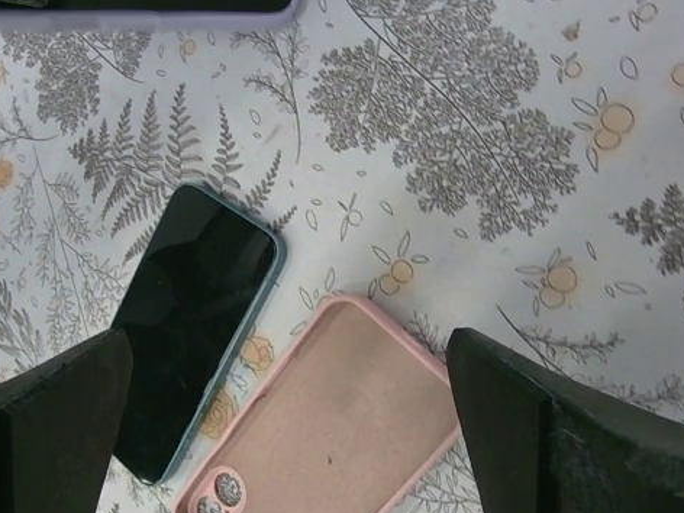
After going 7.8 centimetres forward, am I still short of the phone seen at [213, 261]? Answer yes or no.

yes

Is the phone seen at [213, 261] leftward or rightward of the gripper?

left

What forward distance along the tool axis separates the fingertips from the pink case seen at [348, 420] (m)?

around 0.026 metres

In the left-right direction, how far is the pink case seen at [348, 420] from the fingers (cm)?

right: 2.6 centimetres

